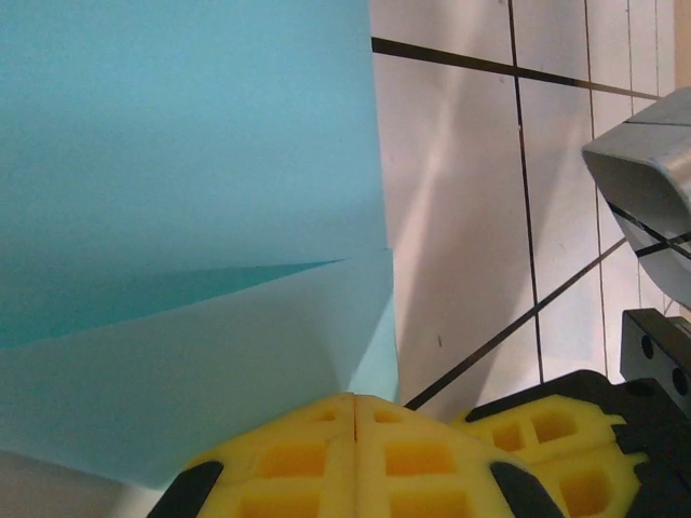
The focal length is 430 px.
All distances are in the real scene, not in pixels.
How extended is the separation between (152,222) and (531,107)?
169mm

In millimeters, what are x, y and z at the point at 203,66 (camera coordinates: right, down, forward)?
(-26, -36, 77)

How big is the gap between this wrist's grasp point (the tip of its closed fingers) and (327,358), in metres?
0.014

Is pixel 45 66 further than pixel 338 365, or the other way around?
pixel 338 365

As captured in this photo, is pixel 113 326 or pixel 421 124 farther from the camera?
pixel 421 124

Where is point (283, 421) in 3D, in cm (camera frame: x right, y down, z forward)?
(-1.1, 2.9, 7.8)

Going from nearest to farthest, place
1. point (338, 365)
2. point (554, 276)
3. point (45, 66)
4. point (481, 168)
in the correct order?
1. point (45, 66)
2. point (338, 365)
3. point (481, 168)
4. point (554, 276)

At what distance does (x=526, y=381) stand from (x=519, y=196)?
7.8 cm

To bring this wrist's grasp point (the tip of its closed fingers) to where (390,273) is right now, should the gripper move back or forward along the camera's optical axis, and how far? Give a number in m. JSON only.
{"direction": "forward", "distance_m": 0.021}

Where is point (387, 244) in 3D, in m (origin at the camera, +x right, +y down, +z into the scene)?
(0.012, -0.005, 0.114)

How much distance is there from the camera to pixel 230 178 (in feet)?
0.263

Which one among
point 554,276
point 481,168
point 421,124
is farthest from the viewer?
point 554,276

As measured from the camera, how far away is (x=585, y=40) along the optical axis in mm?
232

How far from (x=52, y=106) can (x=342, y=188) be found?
0.195ft

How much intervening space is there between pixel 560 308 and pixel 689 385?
11.2 cm

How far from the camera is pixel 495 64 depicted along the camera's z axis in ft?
0.517

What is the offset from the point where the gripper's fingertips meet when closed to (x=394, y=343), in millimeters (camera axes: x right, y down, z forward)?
(12, -12, 22)

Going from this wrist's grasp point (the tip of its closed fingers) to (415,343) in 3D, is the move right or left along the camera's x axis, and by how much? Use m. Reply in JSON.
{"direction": "right", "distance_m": 0.020}

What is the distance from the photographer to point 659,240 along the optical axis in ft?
0.287

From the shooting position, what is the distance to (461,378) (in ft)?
0.471

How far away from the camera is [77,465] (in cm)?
6.1

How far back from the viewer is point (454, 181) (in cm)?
13.9

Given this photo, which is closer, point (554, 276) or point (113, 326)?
point (113, 326)

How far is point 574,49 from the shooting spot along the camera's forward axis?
22.0 centimetres

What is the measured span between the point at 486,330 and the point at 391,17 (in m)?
0.107

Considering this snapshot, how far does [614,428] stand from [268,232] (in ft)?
0.289

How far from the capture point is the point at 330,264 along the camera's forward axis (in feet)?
0.320
